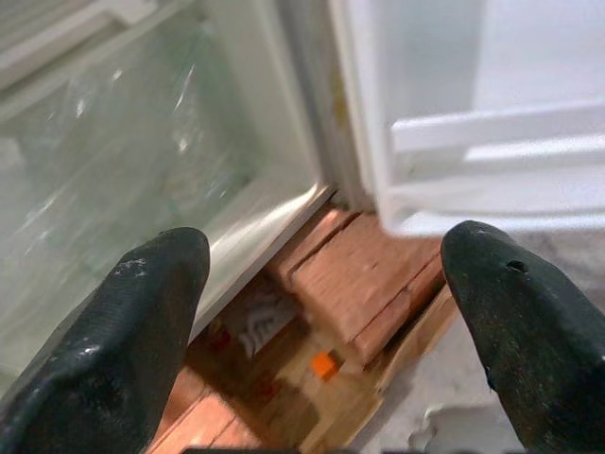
The spot at pixel (313, 309) lies at roughly fifty-one centimetres from the camera.
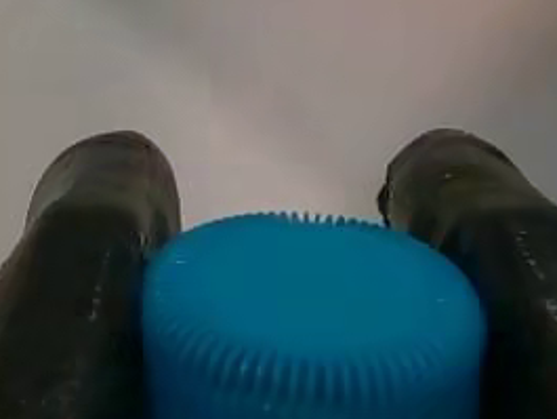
The spot at pixel (99, 152) lies at roughly nine centimetres from the camera.
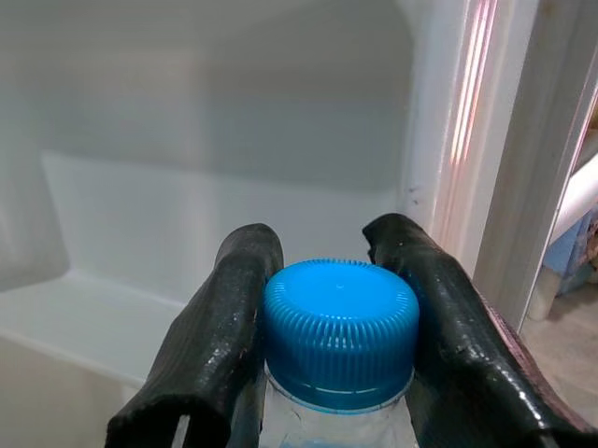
The spot at pixel (446, 141) lies at roughly ten centimetres from the camera.
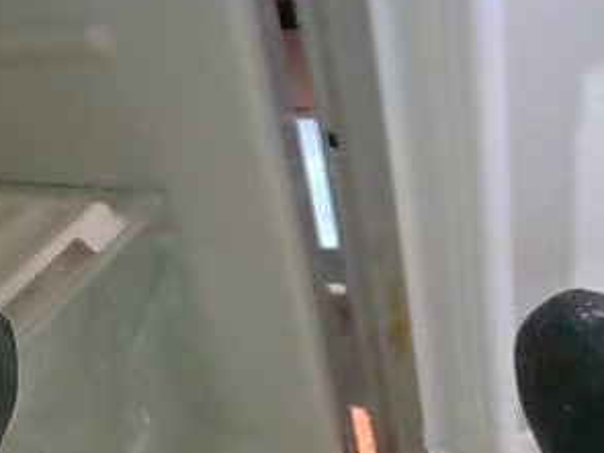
The spot at pixel (238, 9) lies at roughly forty-four centimetres from the camera.
